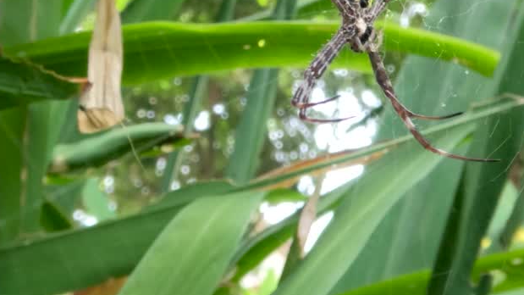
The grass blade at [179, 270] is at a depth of 136 millimetres.
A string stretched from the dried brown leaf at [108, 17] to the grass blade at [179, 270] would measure 50 millimetres.
